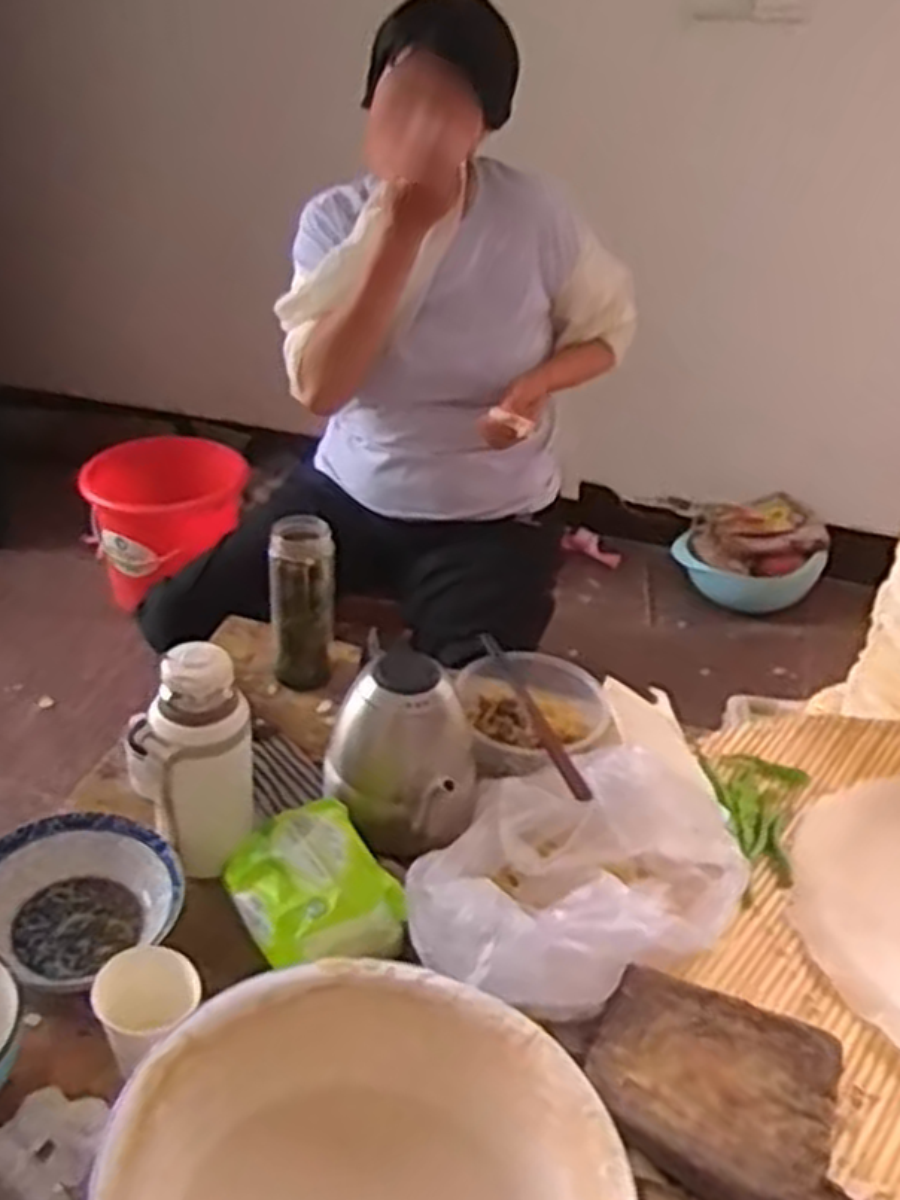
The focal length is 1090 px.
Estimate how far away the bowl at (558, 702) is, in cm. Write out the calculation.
Edges: (470, 724), (601, 687)
Actual size ~ 12.3 cm
Size in the image = sqrt((601 - 470)**2 + (724 - 687)**2) = 136 px
Depth = focal length * actual size / size in the image = 1090 * 12.3 / 136 = 98.6 cm
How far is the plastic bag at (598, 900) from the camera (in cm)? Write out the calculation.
Edges: (426, 966), (715, 798)
Actual size ~ 24.8 cm
Size in the image = sqrt((715 - 426)**2 + (966 - 798)**2) = 334 px
Depth = focal length * actual size / size in the image = 1090 * 24.8 / 334 = 80.9 cm
